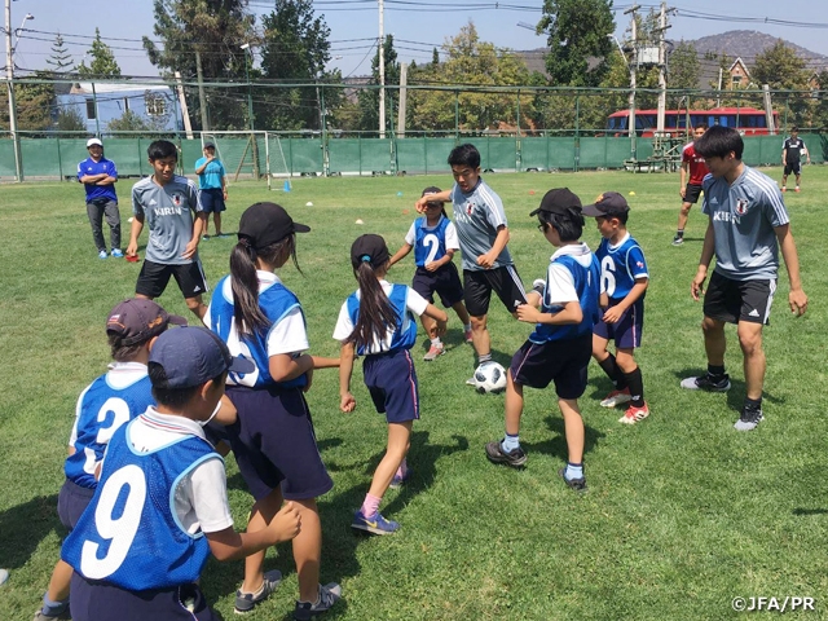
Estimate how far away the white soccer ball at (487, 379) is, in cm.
605.1
